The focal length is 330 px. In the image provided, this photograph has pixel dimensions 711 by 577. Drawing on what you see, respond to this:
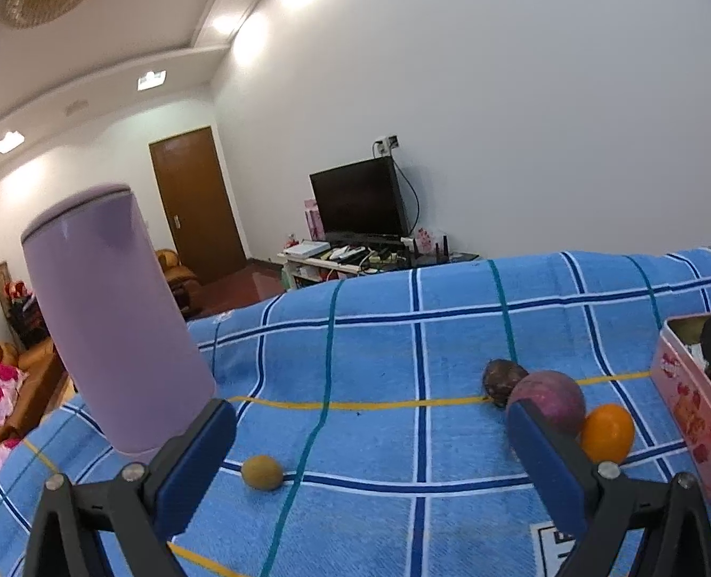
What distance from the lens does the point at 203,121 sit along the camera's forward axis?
3687 millimetres

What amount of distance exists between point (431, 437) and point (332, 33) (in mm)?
2277

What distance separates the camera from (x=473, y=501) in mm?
144

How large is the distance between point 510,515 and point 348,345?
19.2 centimetres

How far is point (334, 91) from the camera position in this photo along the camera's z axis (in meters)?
1.855

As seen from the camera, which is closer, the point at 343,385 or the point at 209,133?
the point at 343,385

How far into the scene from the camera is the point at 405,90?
4.768ft

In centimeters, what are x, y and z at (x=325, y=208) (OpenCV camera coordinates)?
(-20.2, -53.9, 215.9)

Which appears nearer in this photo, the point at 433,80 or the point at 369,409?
the point at 369,409

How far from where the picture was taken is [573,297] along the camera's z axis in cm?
24.3

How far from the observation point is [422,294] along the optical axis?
0.965 feet

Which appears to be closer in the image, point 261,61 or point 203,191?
point 261,61

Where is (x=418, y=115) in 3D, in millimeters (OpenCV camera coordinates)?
(305, -883, 1465)

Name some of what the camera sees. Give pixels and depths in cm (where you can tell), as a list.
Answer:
- tall lilac flask [112, 317]: 19.8 cm
- small yellow-brown fruit [262, 472]: 17.7 cm
- dark brown fruit [502, 380]: 20.3 cm
- purple round fruit [548, 407]

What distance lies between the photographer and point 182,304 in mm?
2907

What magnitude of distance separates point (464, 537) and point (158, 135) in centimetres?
472.0

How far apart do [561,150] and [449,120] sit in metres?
0.558

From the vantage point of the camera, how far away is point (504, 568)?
0.327ft
